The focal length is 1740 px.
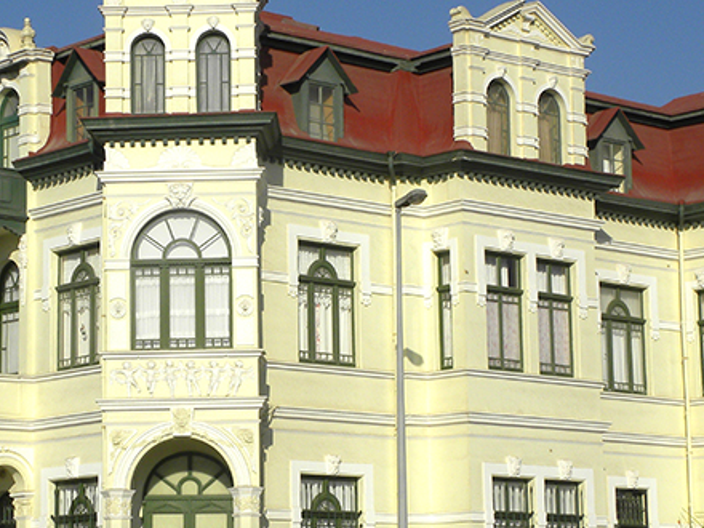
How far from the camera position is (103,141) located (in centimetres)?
3221

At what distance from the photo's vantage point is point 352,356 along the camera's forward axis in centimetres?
3432

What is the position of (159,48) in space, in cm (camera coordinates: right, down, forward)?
(-370, -413, 3322)

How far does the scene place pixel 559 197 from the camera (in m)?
36.4

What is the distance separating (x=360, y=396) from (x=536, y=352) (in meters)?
3.82

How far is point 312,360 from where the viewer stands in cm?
3365

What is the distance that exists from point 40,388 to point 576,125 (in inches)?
494

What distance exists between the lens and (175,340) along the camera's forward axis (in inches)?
1252

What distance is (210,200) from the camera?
1255 inches

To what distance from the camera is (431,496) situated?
34273mm

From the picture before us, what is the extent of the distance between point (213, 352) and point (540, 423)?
290 inches

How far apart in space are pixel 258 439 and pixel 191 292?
3.02 m

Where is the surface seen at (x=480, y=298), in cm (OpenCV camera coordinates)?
(254, 68, 3454)

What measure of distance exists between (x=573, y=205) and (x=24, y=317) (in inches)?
457

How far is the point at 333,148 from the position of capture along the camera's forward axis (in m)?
34.2

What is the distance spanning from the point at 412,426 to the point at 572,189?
20.4 feet

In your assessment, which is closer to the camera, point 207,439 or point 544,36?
point 207,439

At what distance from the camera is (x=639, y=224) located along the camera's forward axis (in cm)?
3908

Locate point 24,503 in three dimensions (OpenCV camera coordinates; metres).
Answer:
(-6.45, 4.72, 34.07)
